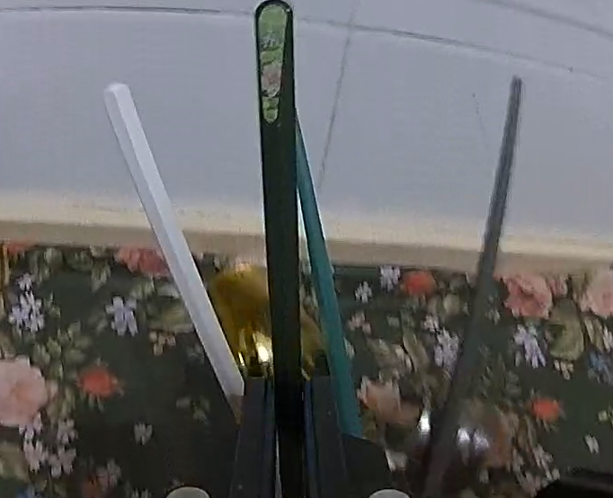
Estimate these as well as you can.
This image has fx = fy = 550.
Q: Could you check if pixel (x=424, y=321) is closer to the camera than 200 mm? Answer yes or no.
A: no
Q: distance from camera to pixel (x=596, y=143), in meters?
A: 0.329
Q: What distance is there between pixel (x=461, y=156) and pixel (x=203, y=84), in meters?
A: 0.160
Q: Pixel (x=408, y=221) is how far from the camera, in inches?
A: 14.2
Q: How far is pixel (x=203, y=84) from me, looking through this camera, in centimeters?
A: 28.6
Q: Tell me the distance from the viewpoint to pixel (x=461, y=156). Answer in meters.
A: 0.330
